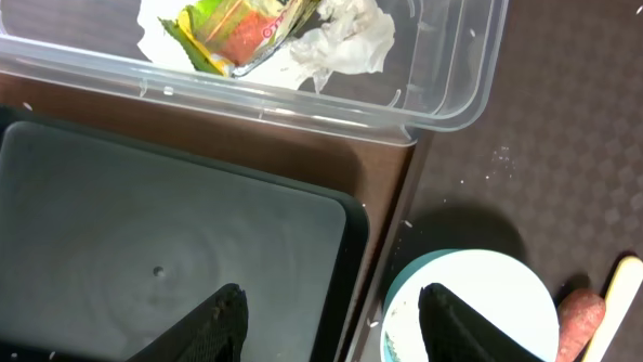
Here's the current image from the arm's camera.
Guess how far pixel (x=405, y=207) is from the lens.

around 0.266 meters

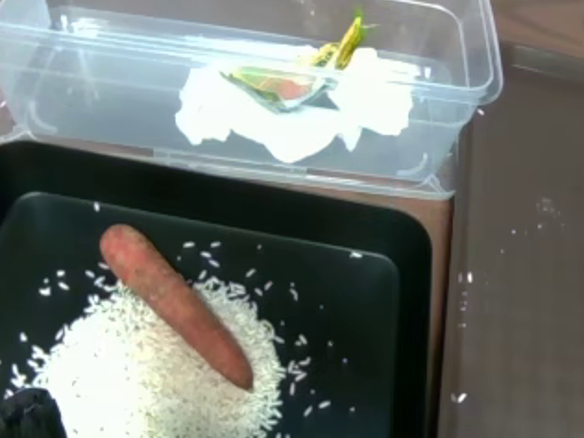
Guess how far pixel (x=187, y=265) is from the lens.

around 0.376 meters

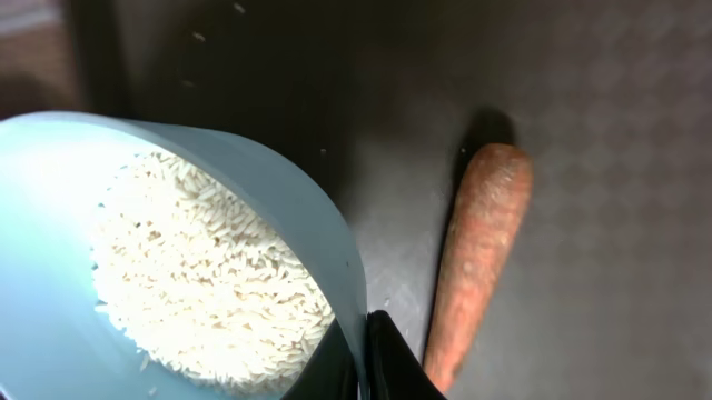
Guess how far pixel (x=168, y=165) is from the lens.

around 0.109 meters

